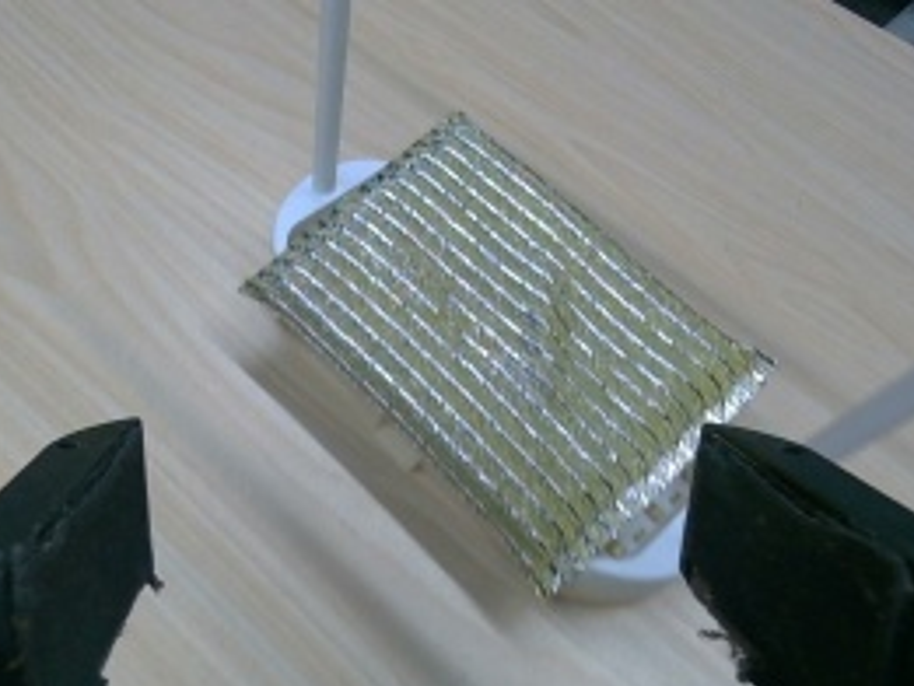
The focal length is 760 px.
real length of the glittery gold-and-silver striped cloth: 134 mm
